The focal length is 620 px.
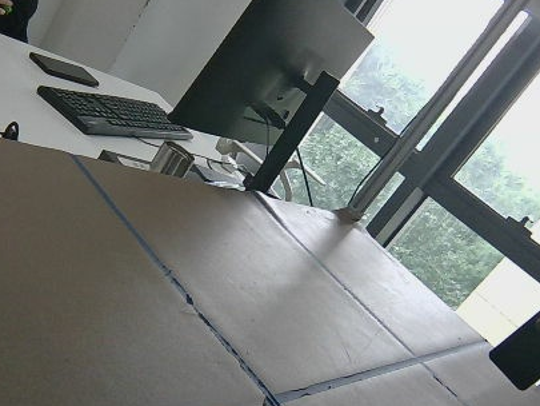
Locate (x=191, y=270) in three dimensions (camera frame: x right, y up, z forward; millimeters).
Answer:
(-89, -76, 695)

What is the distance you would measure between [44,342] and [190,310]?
196 mm

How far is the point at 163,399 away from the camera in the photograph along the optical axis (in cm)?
46.6

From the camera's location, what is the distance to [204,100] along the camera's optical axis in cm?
105.7

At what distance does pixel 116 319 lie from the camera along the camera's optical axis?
1.705 ft

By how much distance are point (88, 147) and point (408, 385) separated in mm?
682

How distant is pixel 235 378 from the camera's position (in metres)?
0.56

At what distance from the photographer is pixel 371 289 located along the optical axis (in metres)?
1.07

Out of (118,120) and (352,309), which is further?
(118,120)

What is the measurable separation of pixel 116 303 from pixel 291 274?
1.272 feet

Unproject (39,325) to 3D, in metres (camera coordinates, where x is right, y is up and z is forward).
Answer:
(-0.174, -0.092, 0.451)

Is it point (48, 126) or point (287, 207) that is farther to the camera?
point (287, 207)

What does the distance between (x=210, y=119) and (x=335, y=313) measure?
43.6 centimetres

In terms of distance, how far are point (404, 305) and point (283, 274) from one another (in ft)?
1.12

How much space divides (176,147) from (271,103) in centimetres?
30.3

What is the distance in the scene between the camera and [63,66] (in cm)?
139.0

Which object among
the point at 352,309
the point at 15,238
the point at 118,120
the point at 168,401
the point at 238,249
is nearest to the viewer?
the point at 168,401

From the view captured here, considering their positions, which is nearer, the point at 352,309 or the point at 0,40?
the point at 352,309

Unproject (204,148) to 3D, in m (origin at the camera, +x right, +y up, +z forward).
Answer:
(-0.165, 0.135, 1.567)

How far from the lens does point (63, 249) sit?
56.3cm

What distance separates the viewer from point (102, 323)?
0.50 meters

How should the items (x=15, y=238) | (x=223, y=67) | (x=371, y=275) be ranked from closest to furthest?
(x=15, y=238) < (x=223, y=67) < (x=371, y=275)

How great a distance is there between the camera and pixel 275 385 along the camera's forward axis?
0.59m
